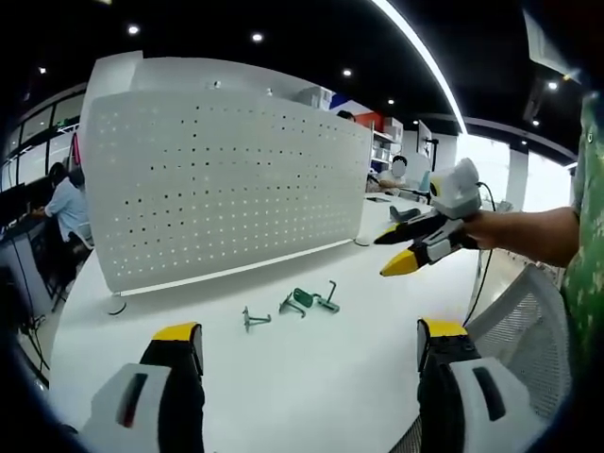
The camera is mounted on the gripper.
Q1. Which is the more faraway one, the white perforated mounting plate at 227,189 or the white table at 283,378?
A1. The white perforated mounting plate

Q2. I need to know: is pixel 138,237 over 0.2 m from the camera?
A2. Yes

